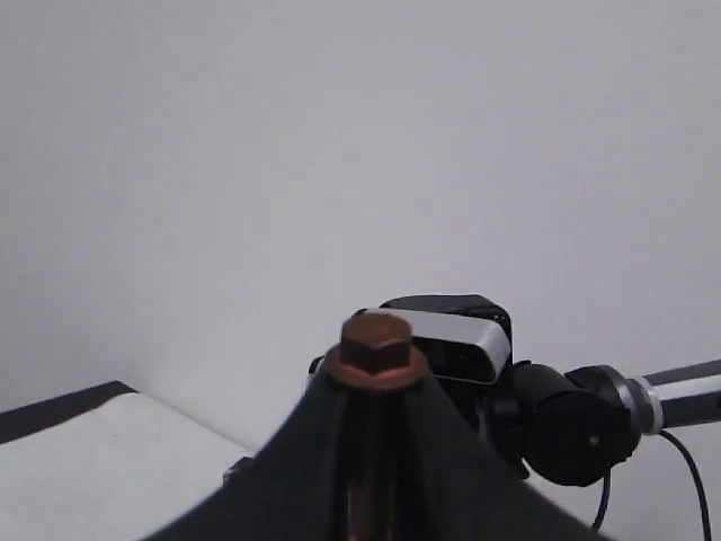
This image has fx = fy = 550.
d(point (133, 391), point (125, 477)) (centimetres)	21.7
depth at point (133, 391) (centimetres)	82.2
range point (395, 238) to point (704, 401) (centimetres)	40.0
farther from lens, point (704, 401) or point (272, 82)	point (272, 82)
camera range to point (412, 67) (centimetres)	67.5
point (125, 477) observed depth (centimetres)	62.1
